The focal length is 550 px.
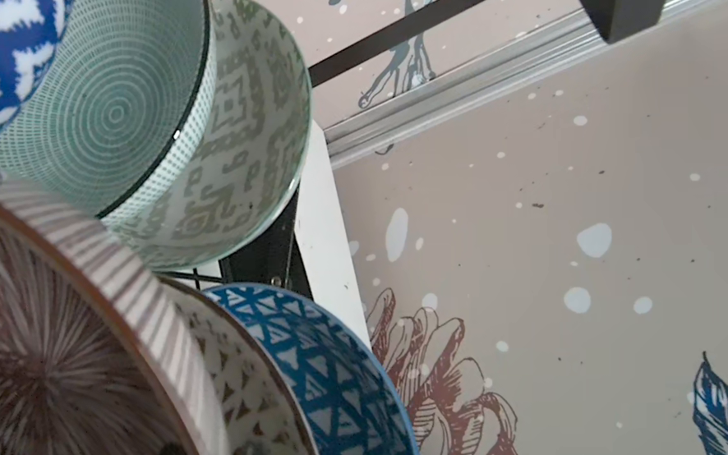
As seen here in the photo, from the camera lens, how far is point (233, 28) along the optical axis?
9.11 inches

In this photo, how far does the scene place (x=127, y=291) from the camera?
0.075 meters

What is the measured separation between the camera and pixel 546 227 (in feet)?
2.204

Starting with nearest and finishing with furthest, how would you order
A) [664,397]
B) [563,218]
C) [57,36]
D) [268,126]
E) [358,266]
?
[57,36], [268,126], [664,397], [563,218], [358,266]

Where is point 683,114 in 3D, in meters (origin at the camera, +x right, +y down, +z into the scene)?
(0.309, -0.114, 0.662)

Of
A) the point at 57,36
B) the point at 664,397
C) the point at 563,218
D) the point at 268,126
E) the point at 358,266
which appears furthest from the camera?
the point at 358,266

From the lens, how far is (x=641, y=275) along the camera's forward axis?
0.626 metres

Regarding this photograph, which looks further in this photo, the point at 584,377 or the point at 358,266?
the point at 358,266

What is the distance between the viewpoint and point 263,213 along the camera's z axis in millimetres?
219

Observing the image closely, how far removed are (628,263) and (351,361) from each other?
49.5 centimetres

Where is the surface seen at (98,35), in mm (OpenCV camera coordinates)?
(-87, -59, 164)

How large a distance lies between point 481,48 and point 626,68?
14.9cm

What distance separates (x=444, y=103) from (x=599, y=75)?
16.6cm

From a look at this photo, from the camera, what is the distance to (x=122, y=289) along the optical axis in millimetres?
74

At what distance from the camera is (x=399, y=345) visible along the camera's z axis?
0.684 meters

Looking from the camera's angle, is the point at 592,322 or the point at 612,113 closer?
the point at 592,322

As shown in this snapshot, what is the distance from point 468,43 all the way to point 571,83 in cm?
12.0

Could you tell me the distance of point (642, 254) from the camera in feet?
2.073

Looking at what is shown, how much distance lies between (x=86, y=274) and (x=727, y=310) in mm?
625

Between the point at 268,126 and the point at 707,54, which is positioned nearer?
the point at 268,126

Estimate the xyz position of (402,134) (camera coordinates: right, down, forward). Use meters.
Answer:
(0.045, -0.120, 0.778)

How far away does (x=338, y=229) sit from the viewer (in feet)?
2.102

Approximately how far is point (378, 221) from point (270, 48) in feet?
1.741
